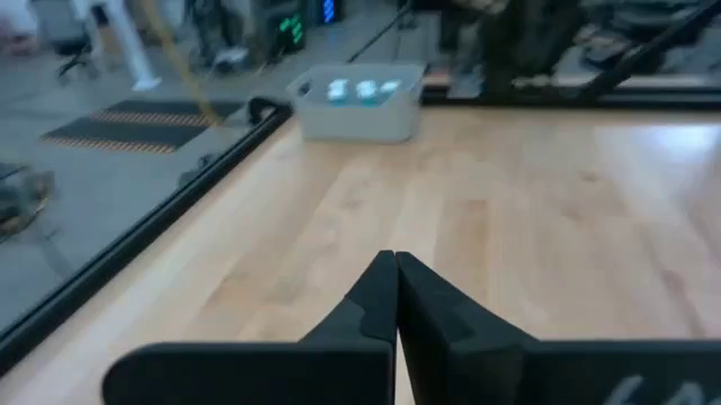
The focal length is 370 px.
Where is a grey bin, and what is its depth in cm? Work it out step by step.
Pixel: (349, 122)
Opposite edges: (293, 103), (418, 103)
Size in pixels = 418 − 293 = 125 px
Real size ≈ 18.6 cm
Depth = focal length × real size ÷ size in pixels = 370 × 18.6 ÷ 125 = 55.1 cm
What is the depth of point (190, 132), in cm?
285.5
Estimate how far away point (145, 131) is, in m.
2.95
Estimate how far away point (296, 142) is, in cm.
57.6
